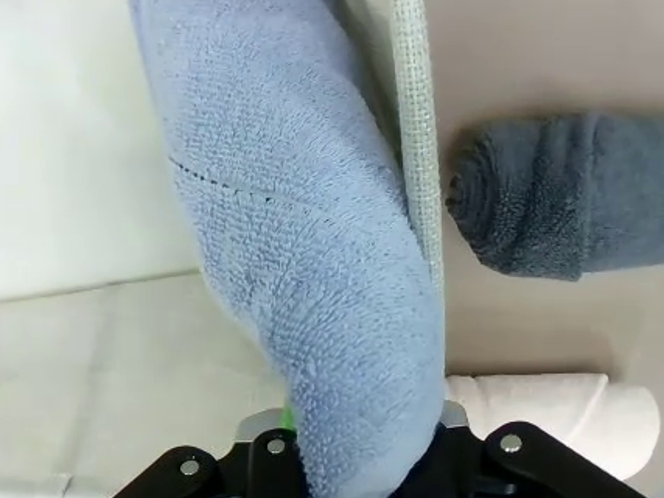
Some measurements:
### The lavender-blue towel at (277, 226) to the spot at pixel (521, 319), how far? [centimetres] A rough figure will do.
roughly 27 cm

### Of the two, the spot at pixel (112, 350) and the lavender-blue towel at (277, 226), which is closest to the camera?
The lavender-blue towel at (277, 226) is nearer the lens.

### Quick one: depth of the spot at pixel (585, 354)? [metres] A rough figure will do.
Its depth is about 0.36 m.

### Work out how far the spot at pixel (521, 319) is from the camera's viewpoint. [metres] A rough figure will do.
Approximately 0.34 m.

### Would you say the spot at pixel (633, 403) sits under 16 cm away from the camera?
Nope

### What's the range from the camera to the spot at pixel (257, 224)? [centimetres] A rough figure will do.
I'd say 11 cm.

